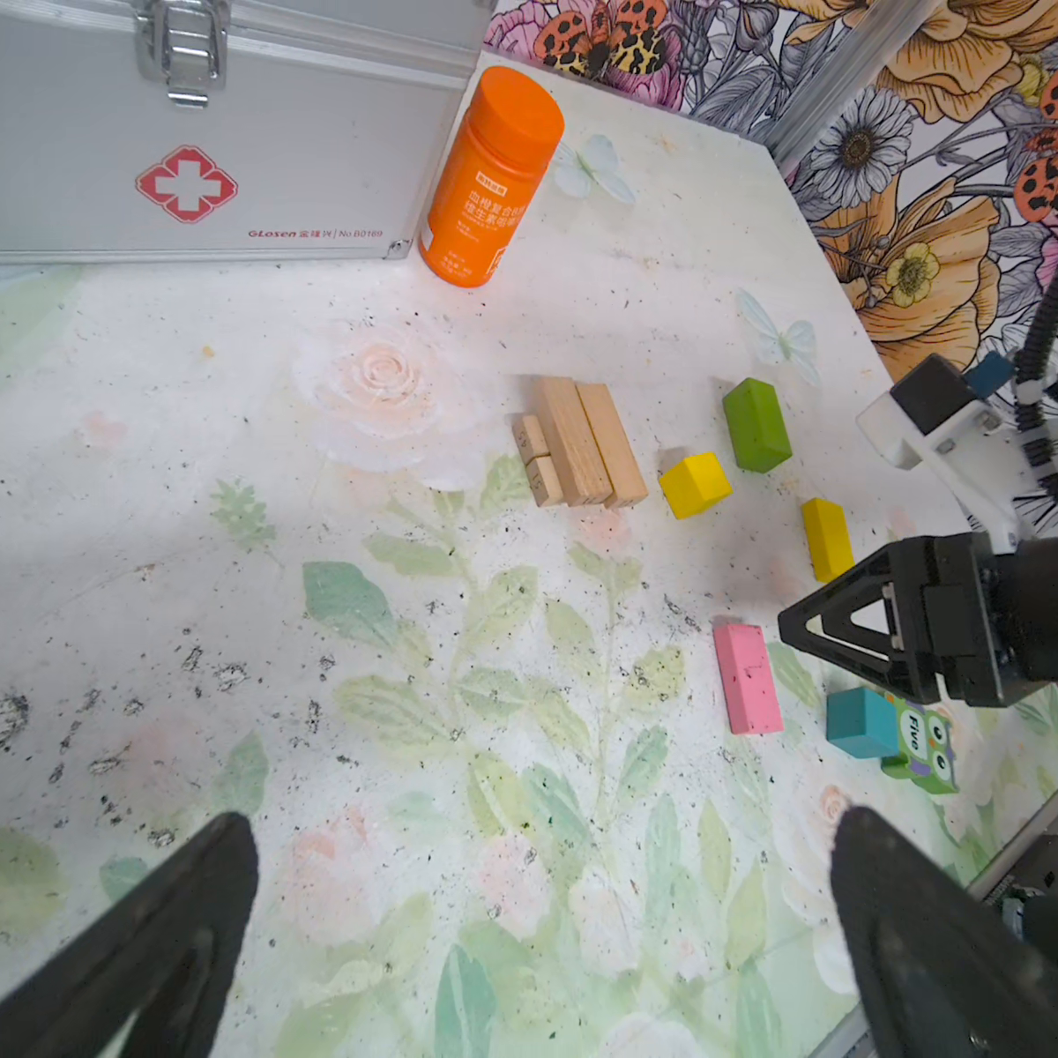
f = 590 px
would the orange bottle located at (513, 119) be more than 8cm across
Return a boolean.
false

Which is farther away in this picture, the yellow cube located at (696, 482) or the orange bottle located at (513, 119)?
yellow cube

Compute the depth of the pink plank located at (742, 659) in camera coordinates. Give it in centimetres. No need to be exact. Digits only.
36

